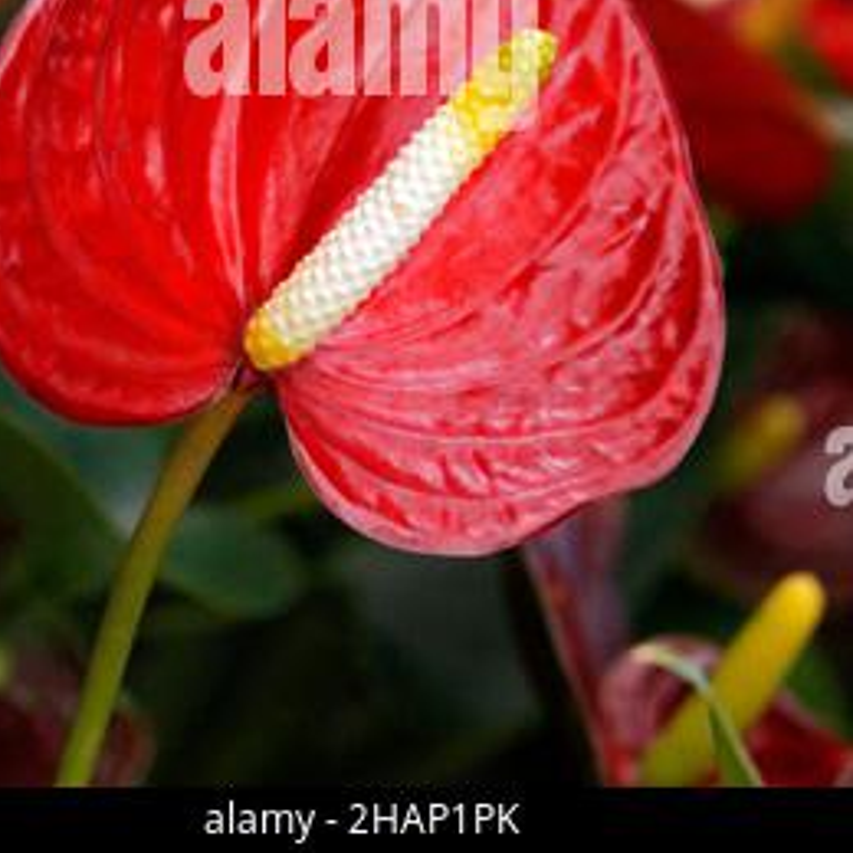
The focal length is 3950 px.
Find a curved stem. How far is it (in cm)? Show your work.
Location: (139, 585)
Edge pixels: (60, 785), (228, 395)
Size in the image = √((228 − 60)² + (785 − 395)²) = 425 px
Real size ≈ 5.3 cm
Depth = focal length × real size / size in the image = 3950 × 5.3 / 425 = 49.3 cm
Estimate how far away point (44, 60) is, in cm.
47.2
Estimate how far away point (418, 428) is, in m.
0.498
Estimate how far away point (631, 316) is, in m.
0.496
